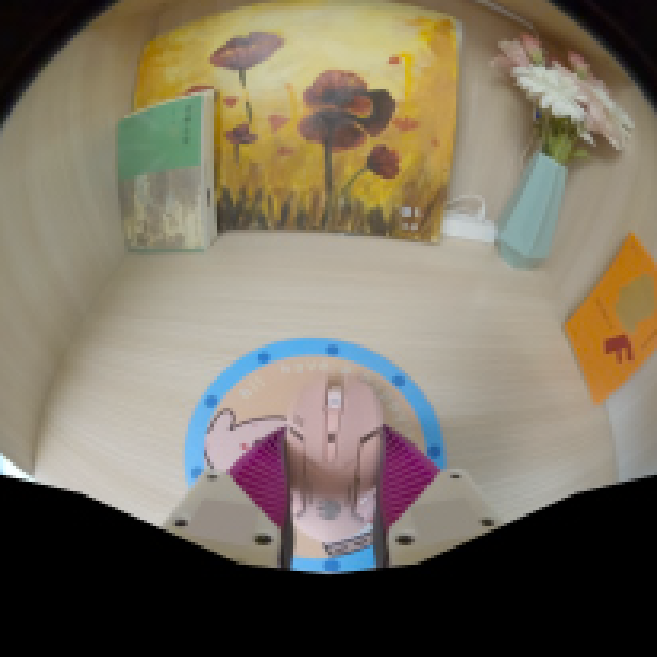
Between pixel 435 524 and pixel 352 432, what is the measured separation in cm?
7.0

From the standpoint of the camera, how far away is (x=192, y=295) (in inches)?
12.34

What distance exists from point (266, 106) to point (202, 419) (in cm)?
37.9

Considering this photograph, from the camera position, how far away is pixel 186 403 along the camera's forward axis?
0.226 m

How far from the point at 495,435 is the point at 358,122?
15.40 inches

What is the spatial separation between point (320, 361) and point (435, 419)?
0.389ft

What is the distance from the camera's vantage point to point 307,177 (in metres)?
0.341

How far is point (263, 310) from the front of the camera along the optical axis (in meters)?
0.300

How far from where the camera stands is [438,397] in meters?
0.240

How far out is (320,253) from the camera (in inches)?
14.50

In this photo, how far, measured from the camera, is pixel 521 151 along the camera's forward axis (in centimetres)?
32.5

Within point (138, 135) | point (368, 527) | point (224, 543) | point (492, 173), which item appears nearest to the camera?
point (224, 543)

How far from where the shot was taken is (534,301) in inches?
13.15

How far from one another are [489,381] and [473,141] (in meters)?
0.381

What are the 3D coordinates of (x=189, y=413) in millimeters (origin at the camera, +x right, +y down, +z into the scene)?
(-124, 76, 220)

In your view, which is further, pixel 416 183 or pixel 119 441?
pixel 416 183

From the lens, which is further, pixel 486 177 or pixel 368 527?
pixel 486 177

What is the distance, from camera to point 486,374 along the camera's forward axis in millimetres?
256

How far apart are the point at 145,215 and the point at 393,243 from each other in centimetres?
38.6

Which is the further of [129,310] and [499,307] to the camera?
[499,307]

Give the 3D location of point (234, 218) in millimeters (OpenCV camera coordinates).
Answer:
(-142, -166, 382)

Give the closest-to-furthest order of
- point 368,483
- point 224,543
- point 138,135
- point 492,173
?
1. point 224,543
2. point 368,483
3. point 138,135
4. point 492,173

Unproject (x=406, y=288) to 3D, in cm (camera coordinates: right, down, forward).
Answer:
(9.6, -4.9, 33.2)
